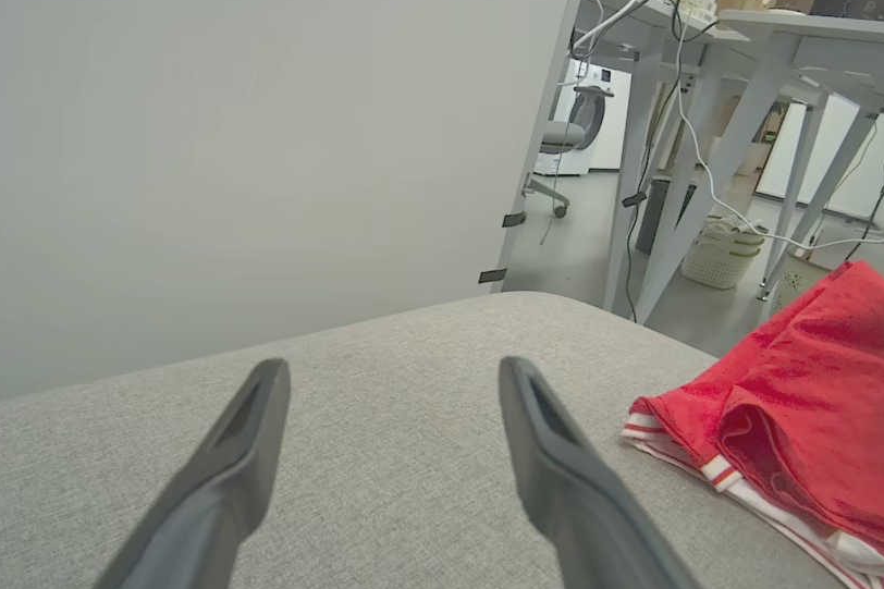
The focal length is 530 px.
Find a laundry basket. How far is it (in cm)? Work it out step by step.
Pixel: (723, 253)
Edge pixels: (703, 283), (740, 225)
Apparent size = √((740 - 703)² + (283 - 225)²) = 69 px
Actual size ≈ 23.3 cm
Distance from the camera = focal length · actual size / apparent size = 530 · 23.3 / 69 = 179.0 cm
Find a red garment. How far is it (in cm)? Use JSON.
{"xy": [854, 427], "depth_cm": 31.2}
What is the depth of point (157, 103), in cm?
47.1
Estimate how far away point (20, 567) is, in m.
0.197
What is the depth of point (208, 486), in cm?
7.5
